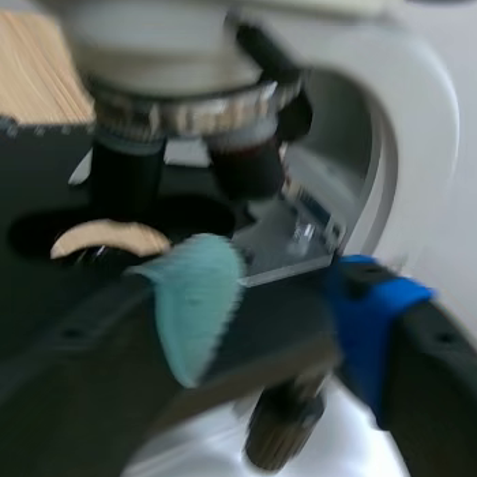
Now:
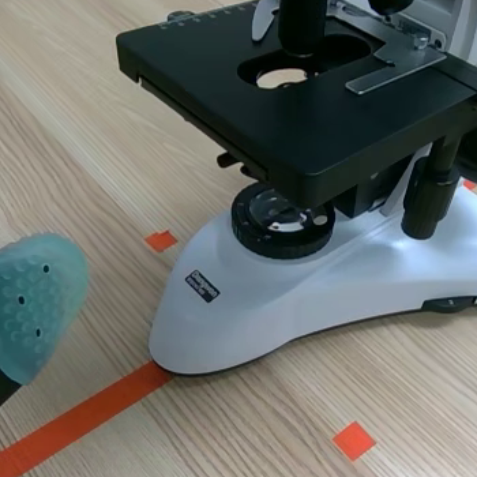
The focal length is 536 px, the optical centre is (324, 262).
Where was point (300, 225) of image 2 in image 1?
hidden
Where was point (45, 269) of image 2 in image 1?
moved
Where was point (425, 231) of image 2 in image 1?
[271, 465]
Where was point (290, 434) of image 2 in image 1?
out of view
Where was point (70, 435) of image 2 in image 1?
out of view
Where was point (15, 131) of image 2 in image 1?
out of view
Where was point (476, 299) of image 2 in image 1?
out of view
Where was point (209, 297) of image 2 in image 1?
out of view
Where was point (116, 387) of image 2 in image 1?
out of view
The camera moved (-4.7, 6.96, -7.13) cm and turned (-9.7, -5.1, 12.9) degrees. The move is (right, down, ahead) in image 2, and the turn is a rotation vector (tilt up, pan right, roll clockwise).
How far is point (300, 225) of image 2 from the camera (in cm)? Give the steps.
Match in image 1: hidden, so can't triangulate
Depth by eye ≈ 32.4 cm
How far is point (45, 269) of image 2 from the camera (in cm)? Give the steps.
Match in image 1: it moved, so can't triangulate
Depth by eye ≈ 10.1 cm
